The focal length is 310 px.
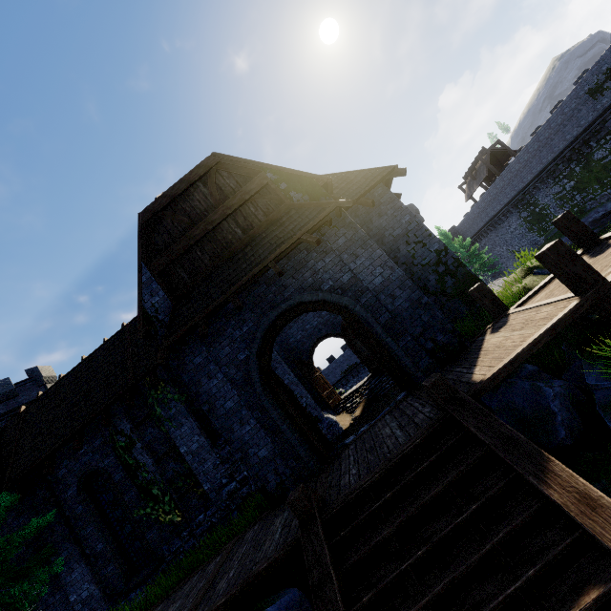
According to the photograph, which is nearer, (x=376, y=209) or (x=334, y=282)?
(x=334, y=282)

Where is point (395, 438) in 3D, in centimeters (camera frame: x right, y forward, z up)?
(169, 573, -250)

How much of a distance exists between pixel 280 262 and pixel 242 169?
3.20 meters

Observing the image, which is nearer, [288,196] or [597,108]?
[288,196]

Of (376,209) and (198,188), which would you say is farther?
(376,209)

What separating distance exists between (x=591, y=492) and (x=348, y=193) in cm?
1064

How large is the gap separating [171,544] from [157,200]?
11.4 m

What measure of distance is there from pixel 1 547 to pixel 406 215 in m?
16.8

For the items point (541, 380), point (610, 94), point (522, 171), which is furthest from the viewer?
point (522, 171)

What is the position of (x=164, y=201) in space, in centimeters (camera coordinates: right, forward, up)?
(-430, 934, 317)

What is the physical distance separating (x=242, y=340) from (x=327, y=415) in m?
9.63

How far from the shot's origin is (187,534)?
1029cm

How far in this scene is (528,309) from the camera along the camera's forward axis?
670 centimetres

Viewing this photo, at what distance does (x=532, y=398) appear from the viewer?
15.9ft

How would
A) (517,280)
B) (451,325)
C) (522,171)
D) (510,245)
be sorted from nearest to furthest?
(451,325)
(517,280)
(522,171)
(510,245)

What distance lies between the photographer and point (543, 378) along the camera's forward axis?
18.0ft

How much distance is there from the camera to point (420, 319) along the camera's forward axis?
307 inches

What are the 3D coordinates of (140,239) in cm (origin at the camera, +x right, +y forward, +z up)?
(-497, 921, 200)

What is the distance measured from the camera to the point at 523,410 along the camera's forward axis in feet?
16.1

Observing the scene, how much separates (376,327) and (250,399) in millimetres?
3775

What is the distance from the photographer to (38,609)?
10.8 m

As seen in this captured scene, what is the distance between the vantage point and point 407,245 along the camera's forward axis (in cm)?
1123

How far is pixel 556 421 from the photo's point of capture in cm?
452
